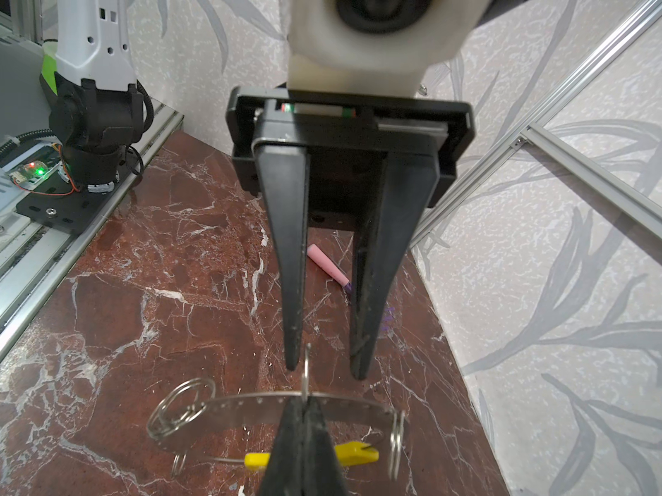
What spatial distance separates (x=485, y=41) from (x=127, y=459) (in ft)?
2.826

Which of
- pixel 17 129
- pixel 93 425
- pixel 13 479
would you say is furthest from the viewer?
pixel 17 129

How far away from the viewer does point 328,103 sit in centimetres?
11.6

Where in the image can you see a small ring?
[306, 365]

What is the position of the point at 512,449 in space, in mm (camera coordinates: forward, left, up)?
(547, -326, -345)

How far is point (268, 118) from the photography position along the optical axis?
0.110 meters

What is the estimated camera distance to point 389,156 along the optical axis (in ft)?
0.357

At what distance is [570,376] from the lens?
525 mm

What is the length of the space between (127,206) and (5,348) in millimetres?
222

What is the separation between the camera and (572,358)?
53.1 centimetres

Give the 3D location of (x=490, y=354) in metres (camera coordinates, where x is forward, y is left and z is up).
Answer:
(0.639, -0.335, -0.213)

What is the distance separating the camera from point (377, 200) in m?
0.109

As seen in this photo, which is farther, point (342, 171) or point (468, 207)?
point (468, 207)

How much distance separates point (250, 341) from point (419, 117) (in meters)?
0.344

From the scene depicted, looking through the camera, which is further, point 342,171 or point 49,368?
point 49,368

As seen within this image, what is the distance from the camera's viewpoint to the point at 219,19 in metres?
0.536

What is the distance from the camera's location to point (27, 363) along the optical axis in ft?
0.743

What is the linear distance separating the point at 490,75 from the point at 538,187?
0.256m
